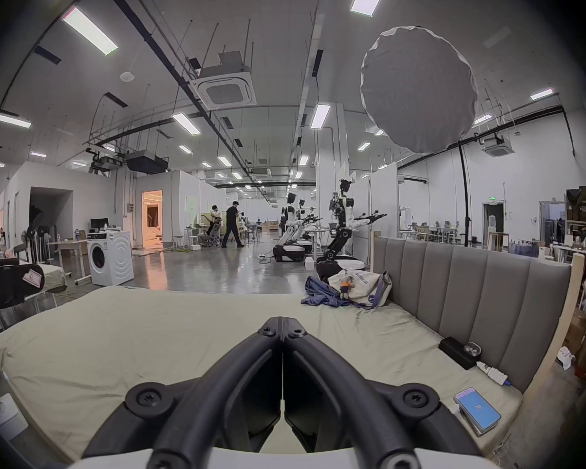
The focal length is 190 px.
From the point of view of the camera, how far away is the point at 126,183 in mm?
5516

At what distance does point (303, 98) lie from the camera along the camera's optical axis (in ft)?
14.14

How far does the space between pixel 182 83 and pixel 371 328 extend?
4314mm

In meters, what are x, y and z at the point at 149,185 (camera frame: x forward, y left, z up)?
(6.006, 5.562, 1.977)

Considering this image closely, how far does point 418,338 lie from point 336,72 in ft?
18.98

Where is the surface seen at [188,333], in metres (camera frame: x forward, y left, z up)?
(0.632, 0.412, -0.393)

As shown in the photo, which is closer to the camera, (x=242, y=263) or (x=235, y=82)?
(x=235, y=82)

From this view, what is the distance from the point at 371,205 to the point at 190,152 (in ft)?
22.46

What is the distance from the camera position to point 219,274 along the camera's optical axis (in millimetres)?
3313

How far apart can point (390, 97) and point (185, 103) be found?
5490 millimetres

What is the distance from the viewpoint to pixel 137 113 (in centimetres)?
395.5

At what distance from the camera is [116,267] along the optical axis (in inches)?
82.37

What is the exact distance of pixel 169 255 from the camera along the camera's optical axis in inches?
197.08

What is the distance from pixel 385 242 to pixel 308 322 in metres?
0.63

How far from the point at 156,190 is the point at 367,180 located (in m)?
7.12

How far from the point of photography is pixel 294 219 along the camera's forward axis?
4.31m

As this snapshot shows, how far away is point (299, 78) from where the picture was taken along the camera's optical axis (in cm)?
423.4

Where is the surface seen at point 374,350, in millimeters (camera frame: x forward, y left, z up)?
(549, -285, -394)

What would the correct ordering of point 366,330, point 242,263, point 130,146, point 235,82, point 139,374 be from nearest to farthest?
point 139,374
point 366,330
point 235,82
point 242,263
point 130,146

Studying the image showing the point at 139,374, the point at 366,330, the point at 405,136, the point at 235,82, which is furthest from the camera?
the point at 235,82

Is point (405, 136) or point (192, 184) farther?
point (192, 184)

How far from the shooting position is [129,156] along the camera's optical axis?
4.76 meters
